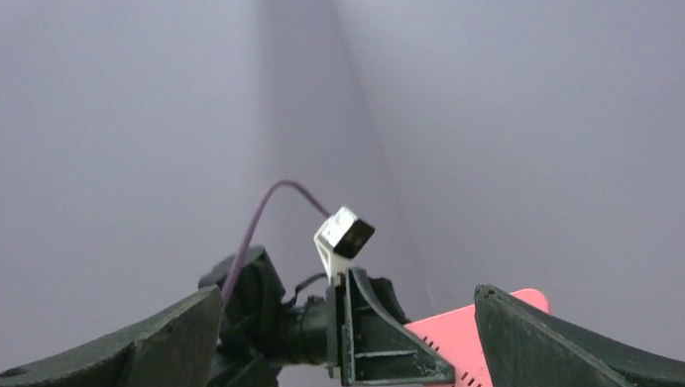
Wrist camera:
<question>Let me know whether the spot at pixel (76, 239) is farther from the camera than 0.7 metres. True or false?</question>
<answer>false</answer>
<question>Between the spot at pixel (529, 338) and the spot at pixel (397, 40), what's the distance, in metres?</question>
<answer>0.774 metres</answer>
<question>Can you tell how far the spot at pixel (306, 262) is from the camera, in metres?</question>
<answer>0.772 metres</answer>
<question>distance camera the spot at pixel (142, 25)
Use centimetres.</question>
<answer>65.3 centimetres</answer>
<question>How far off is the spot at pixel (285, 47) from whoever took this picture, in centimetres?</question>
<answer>79.6 centimetres</answer>
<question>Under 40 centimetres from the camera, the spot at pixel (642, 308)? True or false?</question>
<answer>false</answer>
